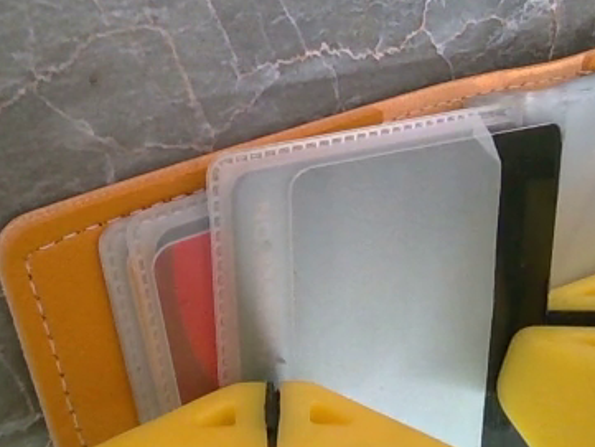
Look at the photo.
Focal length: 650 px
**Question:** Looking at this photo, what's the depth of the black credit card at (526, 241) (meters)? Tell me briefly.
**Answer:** 0.115m, roughly.

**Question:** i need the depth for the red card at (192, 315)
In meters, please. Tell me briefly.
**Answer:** Looks like 0.088m.

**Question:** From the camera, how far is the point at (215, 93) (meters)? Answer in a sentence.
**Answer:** The depth is 0.085m.

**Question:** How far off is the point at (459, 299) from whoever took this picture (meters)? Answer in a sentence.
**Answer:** I'd say 0.112m.

